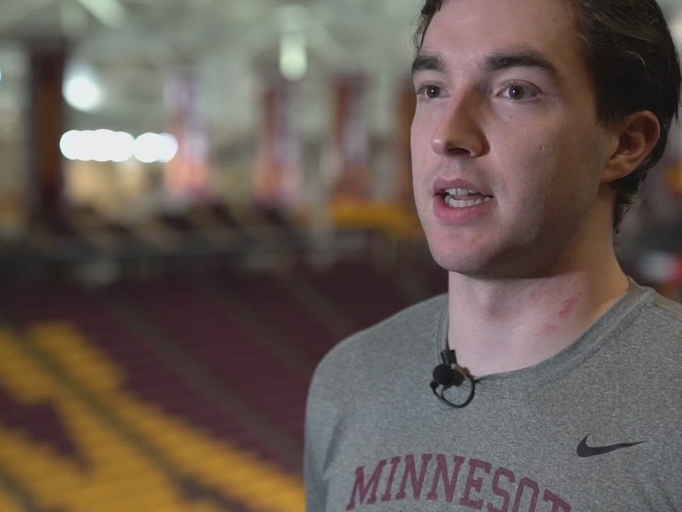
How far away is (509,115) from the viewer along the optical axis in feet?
3.61

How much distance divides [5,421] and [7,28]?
6.89 meters

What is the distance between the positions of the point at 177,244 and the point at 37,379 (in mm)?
4494

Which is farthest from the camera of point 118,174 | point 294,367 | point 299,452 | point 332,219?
point 118,174

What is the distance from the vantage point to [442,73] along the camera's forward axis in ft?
3.76

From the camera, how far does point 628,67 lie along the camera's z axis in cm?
113

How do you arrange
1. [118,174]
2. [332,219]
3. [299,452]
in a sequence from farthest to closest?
[118,174] > [332,219] > [299,452]

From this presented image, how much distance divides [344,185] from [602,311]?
1917cm

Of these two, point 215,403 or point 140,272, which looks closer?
point 215,403

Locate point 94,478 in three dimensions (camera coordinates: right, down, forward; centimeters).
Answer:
(-201, 182, 815)

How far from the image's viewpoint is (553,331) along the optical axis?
1148 mm

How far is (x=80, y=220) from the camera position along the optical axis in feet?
44.1

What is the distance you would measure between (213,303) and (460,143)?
1149 cm

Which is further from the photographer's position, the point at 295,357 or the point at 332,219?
the point at 332,219

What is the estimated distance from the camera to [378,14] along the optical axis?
49.0 ft

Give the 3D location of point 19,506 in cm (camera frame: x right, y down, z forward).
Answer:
(-237, 184, 738)

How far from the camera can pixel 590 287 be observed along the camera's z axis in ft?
3.79

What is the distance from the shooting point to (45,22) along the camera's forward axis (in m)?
13.3

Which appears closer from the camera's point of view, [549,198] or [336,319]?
[549,198]

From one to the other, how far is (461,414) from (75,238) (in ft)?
39.2

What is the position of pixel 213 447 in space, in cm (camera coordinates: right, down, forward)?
(-117, 175, 911)

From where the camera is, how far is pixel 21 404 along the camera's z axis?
8660 millimetres

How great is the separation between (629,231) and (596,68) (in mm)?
14735
